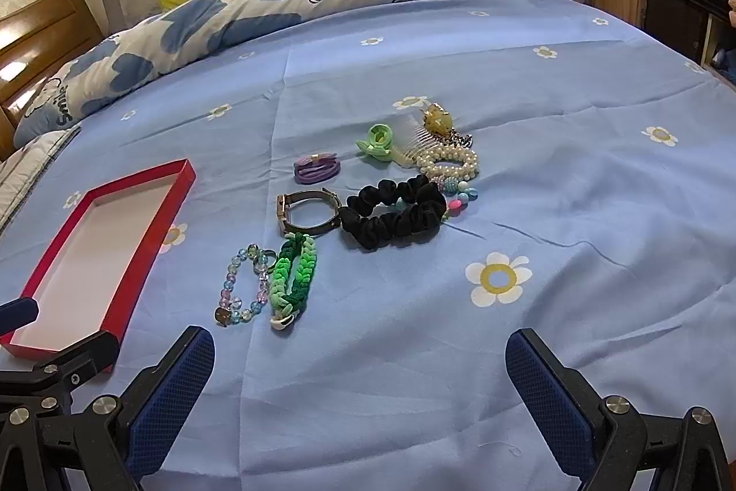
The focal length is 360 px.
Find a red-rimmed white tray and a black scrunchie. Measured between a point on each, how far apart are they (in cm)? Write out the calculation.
Red-rimmed white tray: at (85, 283), depth: about 32.3 cm
Black scrunchie: at (425, 213), depth: about 27.7 cm
Offset in the image plane: about 37.9 cm
Depth offset = 32.3 - 27.7 = 4.6 cm
Total distance = sqrt(offset in the image plane^2 + depth offset^2) = sqrt(37.9^2 + 4.6^2) = 38.2 cm
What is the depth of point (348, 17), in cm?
81.0
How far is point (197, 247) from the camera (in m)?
0.329
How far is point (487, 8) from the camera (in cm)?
76.4
